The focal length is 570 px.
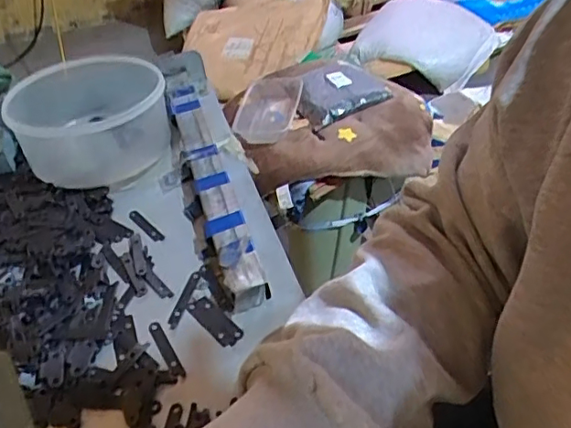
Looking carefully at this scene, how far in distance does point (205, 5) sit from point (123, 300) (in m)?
2.080

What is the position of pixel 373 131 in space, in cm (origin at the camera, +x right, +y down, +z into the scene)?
(16.1, -15.1, 103.7)

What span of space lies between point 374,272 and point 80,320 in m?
0.232

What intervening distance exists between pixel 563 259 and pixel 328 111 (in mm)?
848

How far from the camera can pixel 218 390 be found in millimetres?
376

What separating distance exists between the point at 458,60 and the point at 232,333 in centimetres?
180.7

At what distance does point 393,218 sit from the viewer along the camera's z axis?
392mm

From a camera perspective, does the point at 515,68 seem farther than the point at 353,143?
No

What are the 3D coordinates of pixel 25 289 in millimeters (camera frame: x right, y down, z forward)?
(-205, 59, 447)

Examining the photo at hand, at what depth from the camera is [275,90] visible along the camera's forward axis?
113.7 cm

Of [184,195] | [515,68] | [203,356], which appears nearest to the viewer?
[515,68]

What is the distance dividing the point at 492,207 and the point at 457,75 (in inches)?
69.80

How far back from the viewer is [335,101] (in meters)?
1.083

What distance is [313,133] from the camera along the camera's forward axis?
105.4 centimetres

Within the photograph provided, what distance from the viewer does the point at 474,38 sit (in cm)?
204.5

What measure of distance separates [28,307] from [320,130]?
71.5 cm

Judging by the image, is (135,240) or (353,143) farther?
(353,143)

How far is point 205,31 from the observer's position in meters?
2.077

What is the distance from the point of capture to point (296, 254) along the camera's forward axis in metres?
1.280

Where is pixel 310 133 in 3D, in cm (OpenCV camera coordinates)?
(4.7, -15.1, 105.5)

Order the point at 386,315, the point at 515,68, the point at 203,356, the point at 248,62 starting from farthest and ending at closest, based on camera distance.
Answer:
1. the point at 248,62
2. the point at 203,356
3. the point at 386,315
4. the point at 515,68

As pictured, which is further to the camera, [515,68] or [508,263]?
[508,263]

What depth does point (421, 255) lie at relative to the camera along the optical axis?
13.79 inches
